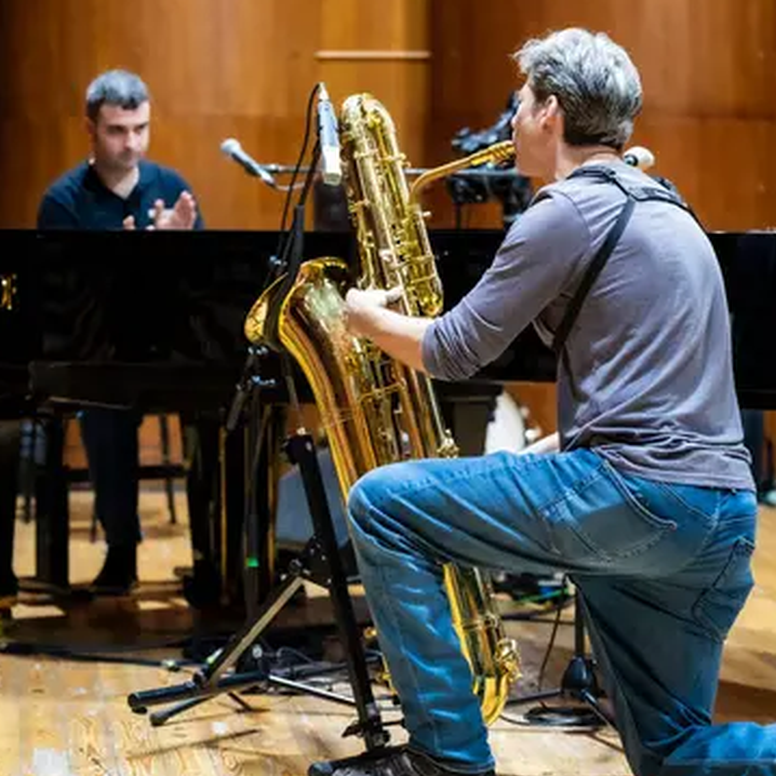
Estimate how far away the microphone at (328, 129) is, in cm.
384.4
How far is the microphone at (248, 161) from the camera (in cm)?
509.8
